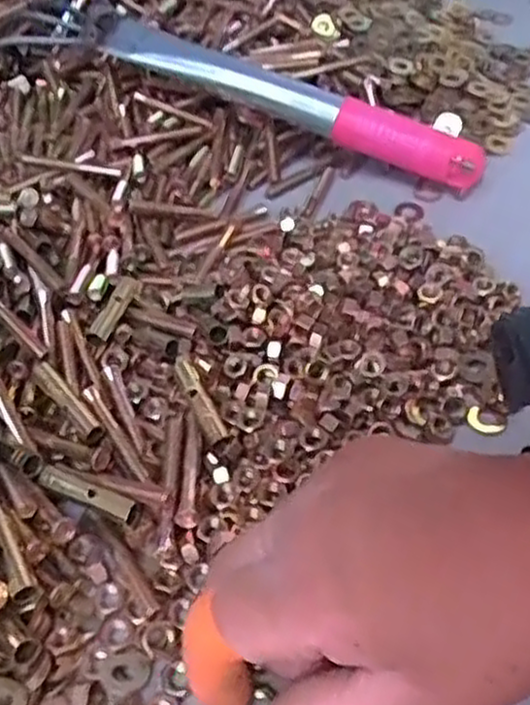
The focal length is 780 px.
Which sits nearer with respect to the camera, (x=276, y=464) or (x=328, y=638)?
(x=328, y=638)

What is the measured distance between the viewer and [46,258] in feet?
1.285

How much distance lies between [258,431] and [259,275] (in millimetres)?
91

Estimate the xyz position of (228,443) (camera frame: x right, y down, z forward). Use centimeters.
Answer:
(-1.5, 3.7, 32.1)

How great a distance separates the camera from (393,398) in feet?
1.093

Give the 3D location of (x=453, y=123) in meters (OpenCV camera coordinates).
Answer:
(0.113, -0.137, 0.463)

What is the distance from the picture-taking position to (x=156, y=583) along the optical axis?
0.286 metres

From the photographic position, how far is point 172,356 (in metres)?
0.357

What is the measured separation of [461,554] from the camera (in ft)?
0.698

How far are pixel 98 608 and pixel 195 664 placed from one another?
2.36 inches

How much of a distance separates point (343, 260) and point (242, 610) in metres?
0.210

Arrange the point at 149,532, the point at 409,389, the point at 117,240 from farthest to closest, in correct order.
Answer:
the point at 117,240 > the point at 409,389 > the point at 149,532

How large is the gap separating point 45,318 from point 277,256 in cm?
11.6

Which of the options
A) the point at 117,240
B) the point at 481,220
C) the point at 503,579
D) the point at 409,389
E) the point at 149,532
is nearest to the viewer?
the point at 503,579

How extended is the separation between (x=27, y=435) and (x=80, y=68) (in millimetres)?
301

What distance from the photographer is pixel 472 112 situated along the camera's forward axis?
473 mm

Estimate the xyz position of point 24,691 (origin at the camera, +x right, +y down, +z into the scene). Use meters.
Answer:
(-0.078, 0.111, 0.256)

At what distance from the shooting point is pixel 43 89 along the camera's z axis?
1.721ft

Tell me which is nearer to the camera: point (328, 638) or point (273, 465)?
point (328, 638)

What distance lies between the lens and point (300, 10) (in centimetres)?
52.5

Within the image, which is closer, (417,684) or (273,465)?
(417,684)

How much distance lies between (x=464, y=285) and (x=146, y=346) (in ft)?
0.506

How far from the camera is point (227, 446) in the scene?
320 mm
